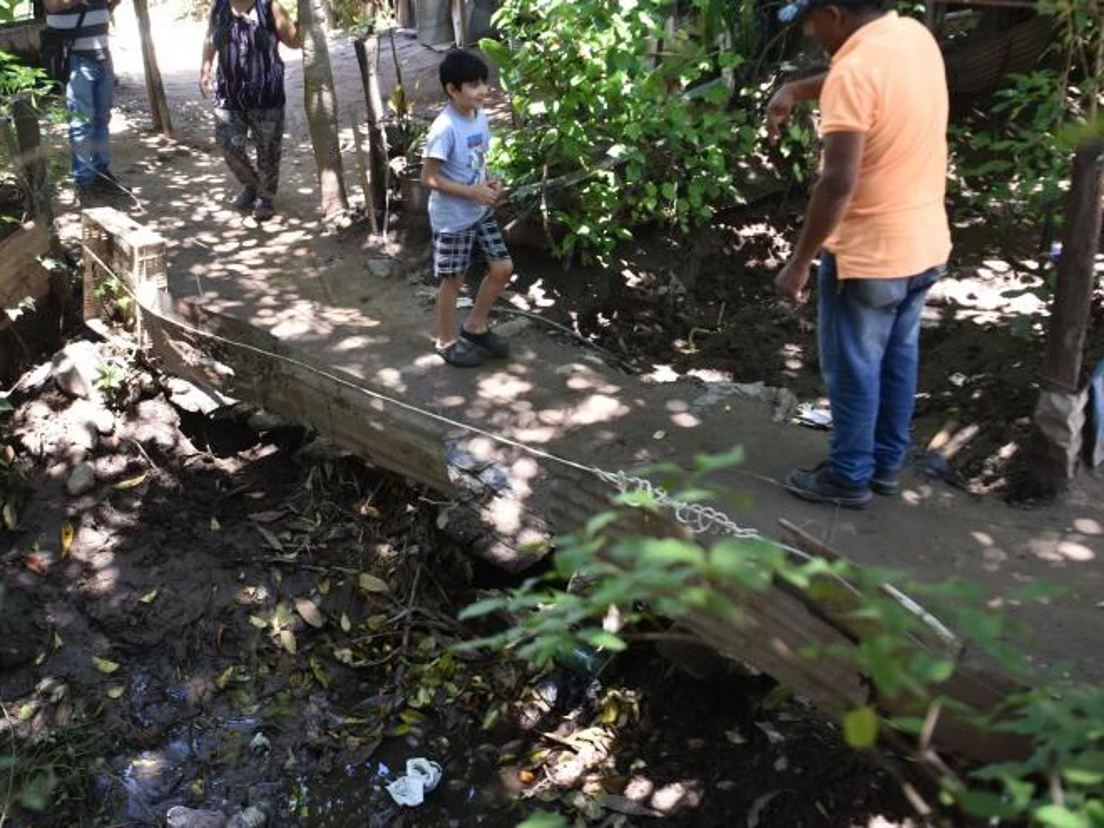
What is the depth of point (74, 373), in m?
5.602
